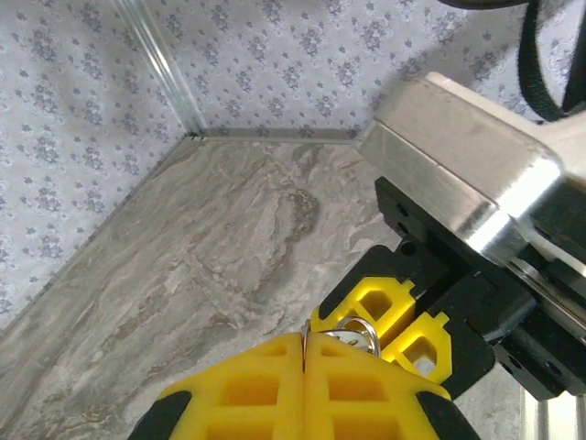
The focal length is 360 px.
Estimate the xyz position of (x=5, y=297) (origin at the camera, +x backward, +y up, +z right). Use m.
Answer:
(-0.594, -0.128, -0.487)

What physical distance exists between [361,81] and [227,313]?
47.5cm

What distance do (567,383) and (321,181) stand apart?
522 mm

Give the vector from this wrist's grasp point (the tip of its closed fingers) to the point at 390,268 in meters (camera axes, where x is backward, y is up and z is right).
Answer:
(-0.043, 0.017, 0.034)

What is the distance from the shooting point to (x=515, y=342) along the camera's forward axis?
140 millimetres

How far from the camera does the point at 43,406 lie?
0.467m

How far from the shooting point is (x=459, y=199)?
76 millimetres

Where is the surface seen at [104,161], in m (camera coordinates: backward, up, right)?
(-0.725, 0.119, -0.391)

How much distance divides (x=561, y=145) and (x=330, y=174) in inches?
22.49

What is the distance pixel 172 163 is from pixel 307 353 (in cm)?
79.4

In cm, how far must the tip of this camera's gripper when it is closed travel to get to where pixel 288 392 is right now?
2.9

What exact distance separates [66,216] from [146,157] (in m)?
0.219

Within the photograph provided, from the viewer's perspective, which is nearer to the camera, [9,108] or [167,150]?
[9,108]

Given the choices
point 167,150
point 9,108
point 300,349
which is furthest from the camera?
point 167,150

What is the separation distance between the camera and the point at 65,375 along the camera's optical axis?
49.1 cm

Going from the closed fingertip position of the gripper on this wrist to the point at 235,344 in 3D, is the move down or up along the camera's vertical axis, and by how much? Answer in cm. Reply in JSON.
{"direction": "down", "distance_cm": 12.2}

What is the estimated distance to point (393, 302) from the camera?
0.130 m

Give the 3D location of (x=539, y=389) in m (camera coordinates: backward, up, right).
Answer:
(-0.138, -0.065, 0.094)

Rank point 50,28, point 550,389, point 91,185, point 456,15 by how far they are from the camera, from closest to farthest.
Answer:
1. point 550,389
2. point 456,15
3. point 50,28
4. point 91,185

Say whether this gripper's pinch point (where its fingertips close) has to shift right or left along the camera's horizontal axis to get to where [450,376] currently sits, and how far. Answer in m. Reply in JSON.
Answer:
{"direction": "right", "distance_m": 0.048}

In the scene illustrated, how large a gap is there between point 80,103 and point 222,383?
760 mm

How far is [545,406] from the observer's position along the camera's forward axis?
1.085 ft

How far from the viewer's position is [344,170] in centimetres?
63.1

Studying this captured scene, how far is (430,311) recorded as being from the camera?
0.123 metres

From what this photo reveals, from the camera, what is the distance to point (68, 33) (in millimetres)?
634

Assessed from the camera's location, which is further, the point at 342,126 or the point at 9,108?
the point at 342,126

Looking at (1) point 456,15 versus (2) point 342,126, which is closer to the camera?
(1) point 456,15
